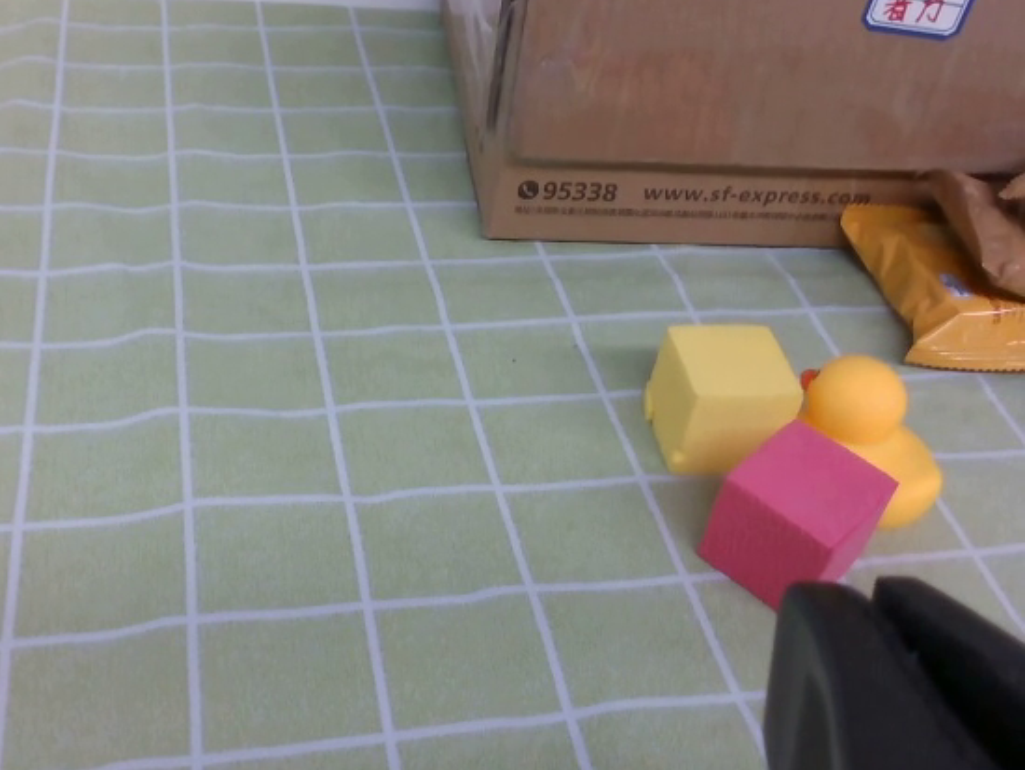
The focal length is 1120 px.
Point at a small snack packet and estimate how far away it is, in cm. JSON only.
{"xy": [964, 327], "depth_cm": 42.8}
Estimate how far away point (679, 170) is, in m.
0.465
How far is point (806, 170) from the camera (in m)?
0.469
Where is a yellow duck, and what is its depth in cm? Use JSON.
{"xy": [858, 399], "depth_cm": 36.1}
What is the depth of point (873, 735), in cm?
8.2
